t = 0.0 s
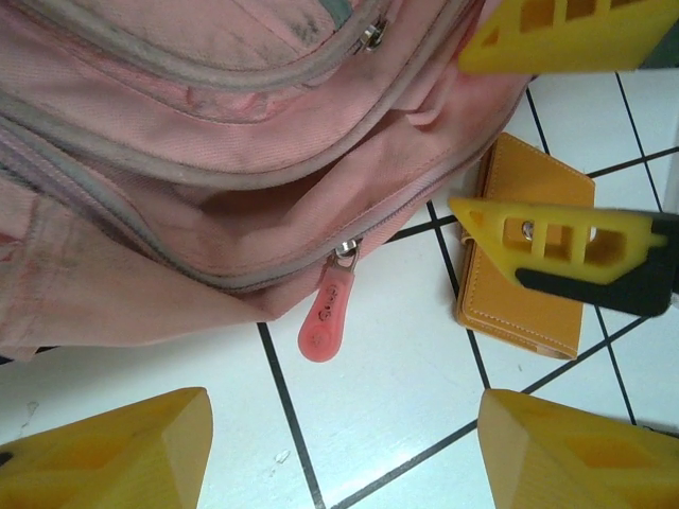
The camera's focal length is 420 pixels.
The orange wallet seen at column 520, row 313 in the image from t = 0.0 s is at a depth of eight inches.
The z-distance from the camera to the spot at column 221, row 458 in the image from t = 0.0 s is six inches.
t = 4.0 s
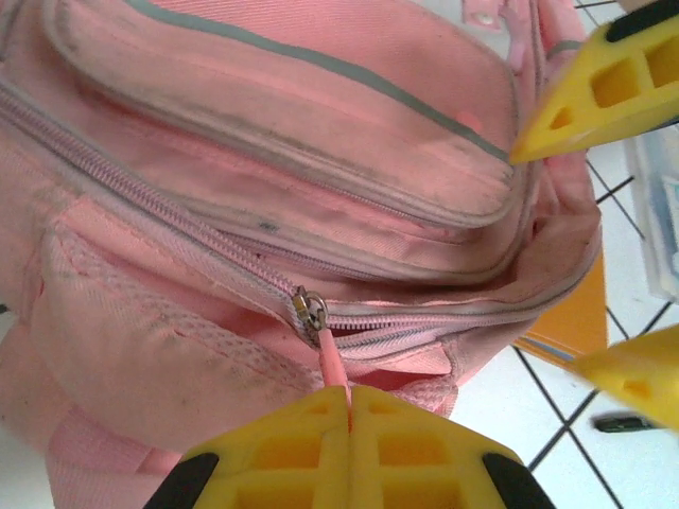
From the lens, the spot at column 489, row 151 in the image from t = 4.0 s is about eight inches away.
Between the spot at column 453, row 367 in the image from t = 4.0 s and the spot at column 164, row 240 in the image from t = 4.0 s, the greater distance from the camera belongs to the spot at column 453, row 367 in the image from t = 4.0 s.
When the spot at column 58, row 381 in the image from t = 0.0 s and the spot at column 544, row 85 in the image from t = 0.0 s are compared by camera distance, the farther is the spot at column 544, row 85 in the image from t = 0.0 s.
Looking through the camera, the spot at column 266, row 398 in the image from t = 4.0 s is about five inches away.
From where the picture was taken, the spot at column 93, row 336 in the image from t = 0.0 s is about four inches away.
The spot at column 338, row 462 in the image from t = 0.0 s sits seven inches from the camera.
